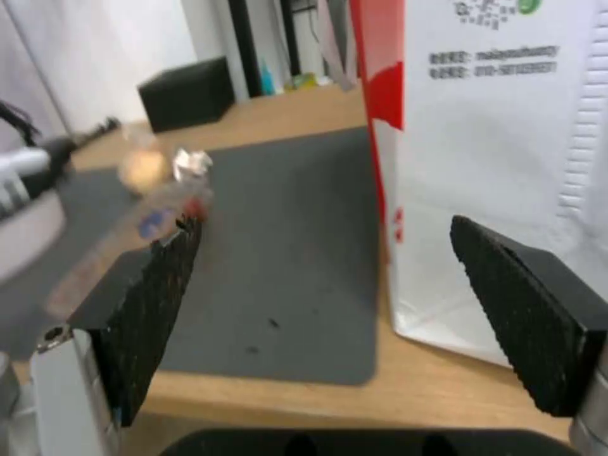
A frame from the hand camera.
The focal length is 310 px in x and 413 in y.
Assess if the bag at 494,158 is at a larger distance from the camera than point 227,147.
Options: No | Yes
No
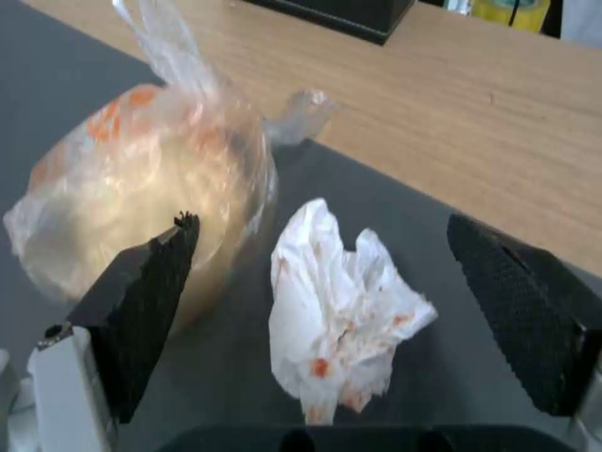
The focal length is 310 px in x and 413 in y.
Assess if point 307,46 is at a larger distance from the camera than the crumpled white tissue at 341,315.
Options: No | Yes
Yes
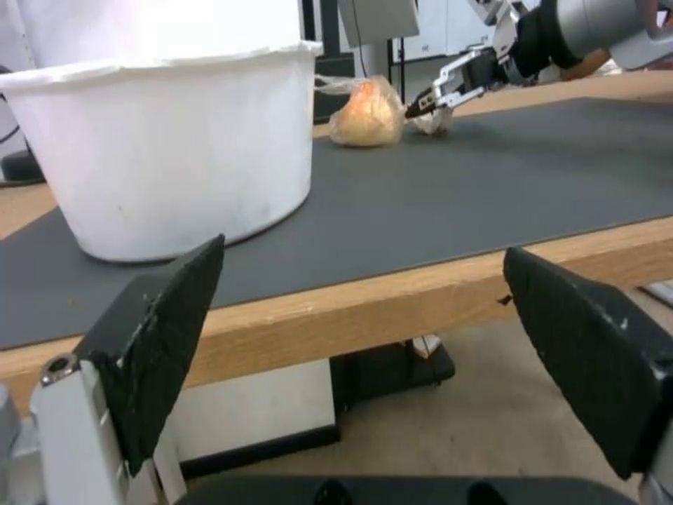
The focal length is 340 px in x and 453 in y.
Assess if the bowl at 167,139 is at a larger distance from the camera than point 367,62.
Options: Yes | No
No
